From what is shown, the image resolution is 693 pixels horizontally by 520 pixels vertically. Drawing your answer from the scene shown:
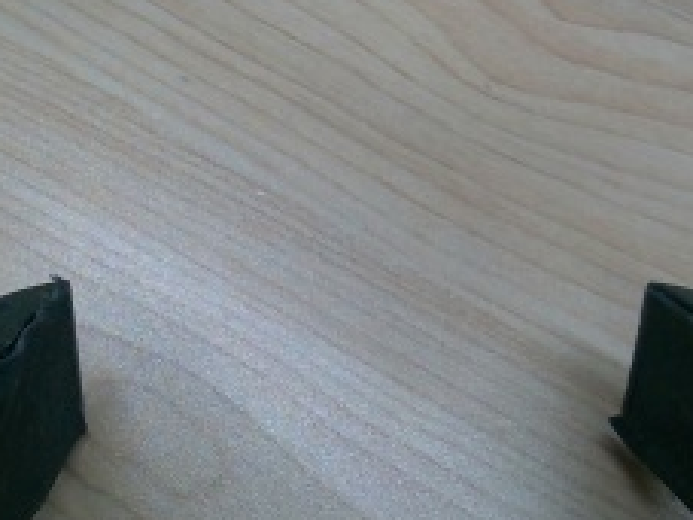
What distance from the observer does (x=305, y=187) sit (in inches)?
4.73

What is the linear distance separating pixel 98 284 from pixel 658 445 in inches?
3.35

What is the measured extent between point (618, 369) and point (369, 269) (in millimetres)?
42

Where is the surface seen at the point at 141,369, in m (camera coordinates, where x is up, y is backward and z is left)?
(-0.017, -0.101, 0.032)

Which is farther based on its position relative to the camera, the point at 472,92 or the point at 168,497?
the point at 472,92

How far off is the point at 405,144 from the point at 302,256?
31 mm

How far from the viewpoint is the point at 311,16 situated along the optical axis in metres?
0.143

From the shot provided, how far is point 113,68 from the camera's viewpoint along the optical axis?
13.2cm

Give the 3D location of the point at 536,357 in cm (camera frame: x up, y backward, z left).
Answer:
(-1.5, -10.6, -2.9)

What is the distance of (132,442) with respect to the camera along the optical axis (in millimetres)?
95

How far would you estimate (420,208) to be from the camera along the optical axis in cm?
11.9

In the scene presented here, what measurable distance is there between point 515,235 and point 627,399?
0.036 m

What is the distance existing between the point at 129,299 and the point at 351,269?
0.037 m

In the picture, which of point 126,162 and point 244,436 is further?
point 126,162

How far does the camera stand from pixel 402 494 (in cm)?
9.4

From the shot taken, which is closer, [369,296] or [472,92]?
[369,296]

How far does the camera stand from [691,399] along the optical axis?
0.078 metres

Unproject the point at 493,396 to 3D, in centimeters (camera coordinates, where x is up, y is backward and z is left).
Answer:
(-2.1, -10.2, -2.2)

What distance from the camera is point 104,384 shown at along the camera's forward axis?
9.9cm

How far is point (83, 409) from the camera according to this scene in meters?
0.097

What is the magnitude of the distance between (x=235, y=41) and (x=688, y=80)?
92 mm
